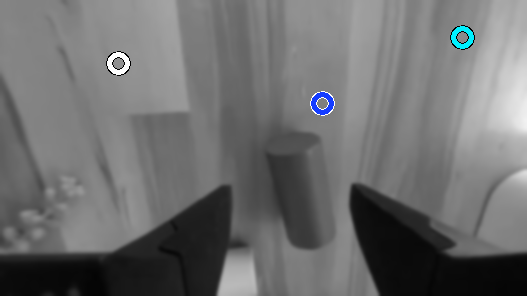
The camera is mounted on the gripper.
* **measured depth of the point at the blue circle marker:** 15.7 cm
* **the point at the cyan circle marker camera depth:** 15.1 cm
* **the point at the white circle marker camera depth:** 14.0 cm
